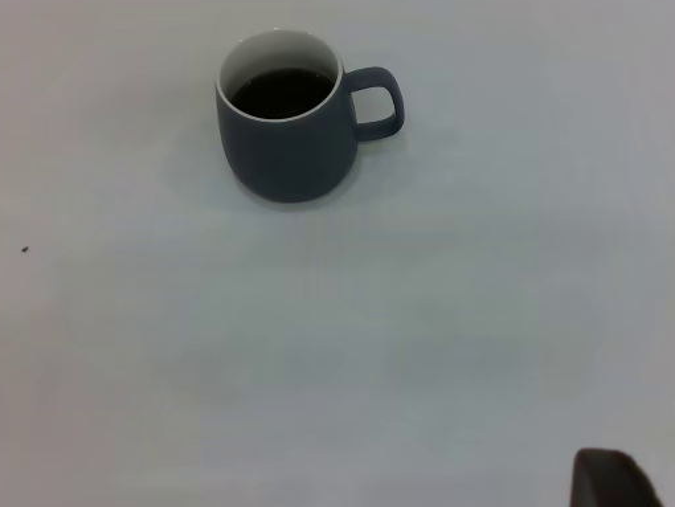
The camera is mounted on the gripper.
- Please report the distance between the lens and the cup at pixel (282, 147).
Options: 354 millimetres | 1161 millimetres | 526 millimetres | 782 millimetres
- 526 millimetres
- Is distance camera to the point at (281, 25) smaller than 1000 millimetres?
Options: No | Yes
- Yes
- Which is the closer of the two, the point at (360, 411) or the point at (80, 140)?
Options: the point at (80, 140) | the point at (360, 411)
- the point at (360, 411)
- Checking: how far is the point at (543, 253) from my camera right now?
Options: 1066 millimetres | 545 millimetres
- 545 millimetres
